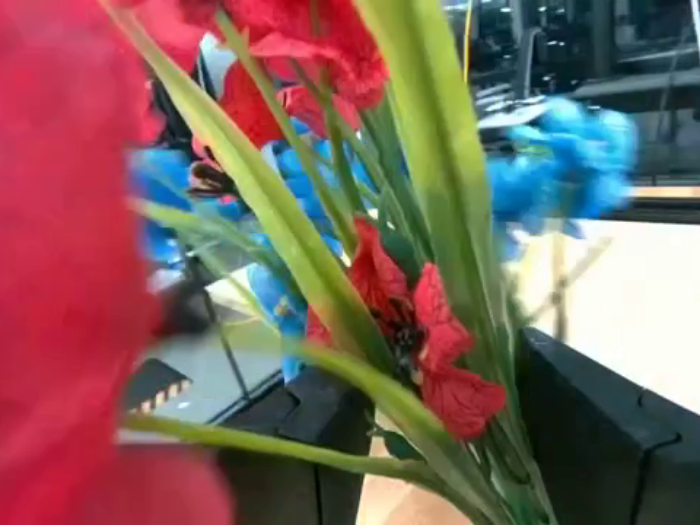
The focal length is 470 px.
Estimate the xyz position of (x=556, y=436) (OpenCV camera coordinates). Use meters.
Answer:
(0.036, 0.030, 0.078)

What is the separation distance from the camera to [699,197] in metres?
0.636

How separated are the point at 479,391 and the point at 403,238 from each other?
3.0 cm

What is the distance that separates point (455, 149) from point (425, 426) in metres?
0.048

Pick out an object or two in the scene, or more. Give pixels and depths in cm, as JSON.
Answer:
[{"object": "blooms", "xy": [302, 60], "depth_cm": 8.6}]

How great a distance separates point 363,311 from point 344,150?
0.030m

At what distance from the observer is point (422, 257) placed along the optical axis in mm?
83

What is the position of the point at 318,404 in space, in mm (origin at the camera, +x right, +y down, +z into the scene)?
(-4, 21, 69)

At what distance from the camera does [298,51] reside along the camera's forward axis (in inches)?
3.34

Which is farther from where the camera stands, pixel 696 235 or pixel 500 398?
pixel 696 235

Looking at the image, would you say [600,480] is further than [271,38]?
No

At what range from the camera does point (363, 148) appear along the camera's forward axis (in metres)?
0.087

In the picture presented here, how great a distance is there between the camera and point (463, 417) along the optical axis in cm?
7.9

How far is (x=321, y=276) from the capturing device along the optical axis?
84 millimetres

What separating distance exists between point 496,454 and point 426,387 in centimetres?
2.1

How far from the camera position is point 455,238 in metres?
0.075

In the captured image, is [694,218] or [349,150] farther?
[694,218]

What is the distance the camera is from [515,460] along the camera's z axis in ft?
0.280
